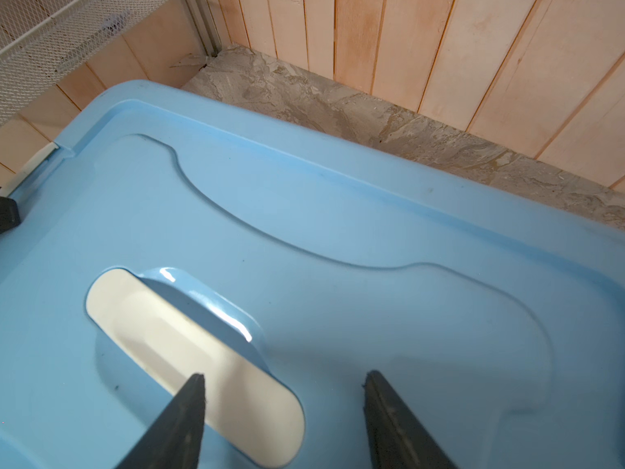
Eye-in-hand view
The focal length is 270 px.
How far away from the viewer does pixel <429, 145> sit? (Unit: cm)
36.4 centimeters
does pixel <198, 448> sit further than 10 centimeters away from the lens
nope
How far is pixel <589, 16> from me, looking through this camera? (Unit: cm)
24.3 centimeters
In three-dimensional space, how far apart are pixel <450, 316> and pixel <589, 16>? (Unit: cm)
28.9 centimeters
